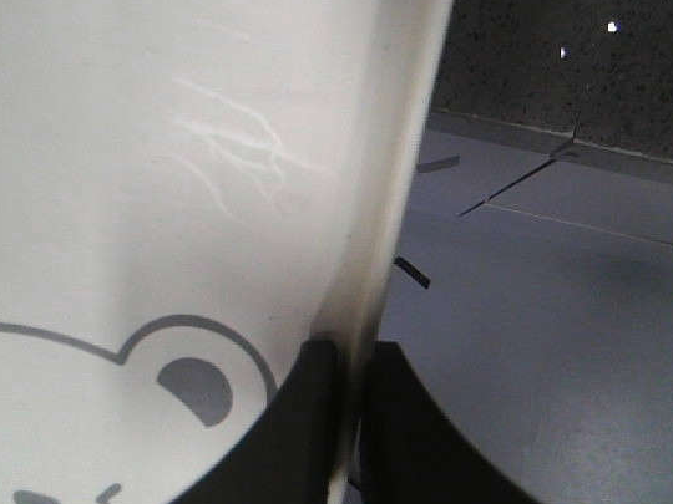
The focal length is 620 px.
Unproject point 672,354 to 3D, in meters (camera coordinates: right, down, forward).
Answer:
(0.528, 0.161, 0.975)

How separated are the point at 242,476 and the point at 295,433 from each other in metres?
0.01

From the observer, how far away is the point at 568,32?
27.5 centimetres

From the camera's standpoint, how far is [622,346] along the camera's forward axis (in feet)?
3.24

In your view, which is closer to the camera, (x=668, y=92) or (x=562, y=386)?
(x=668, y=92)

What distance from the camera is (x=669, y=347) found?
3.207 feet

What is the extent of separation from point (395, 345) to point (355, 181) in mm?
33

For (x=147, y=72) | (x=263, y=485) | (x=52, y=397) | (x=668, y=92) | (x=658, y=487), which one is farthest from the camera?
(x=658, y=487)

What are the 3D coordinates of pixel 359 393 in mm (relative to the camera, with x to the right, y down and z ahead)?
(4, 24, 107)

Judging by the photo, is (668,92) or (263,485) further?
(668,92)

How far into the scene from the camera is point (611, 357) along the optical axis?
0.99 meters

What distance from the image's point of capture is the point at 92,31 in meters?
0.12

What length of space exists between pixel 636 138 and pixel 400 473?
247mm

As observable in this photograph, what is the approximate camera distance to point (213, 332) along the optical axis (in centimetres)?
13.1

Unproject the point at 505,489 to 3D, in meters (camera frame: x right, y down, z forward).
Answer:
(0.019, 0.027, 0.071)

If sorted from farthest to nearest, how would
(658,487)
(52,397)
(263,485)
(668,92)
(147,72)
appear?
(658,487) > (668,92) > (52,397) > (147,72) > (263,485)

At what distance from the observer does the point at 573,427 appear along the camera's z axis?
3.275ft

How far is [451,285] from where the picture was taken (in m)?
1.02

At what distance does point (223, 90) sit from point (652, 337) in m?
1.02

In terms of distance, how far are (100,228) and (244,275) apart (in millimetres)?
32

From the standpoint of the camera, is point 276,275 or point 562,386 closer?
point 276,275

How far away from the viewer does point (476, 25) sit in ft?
0.91

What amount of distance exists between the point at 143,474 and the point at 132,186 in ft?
0.22
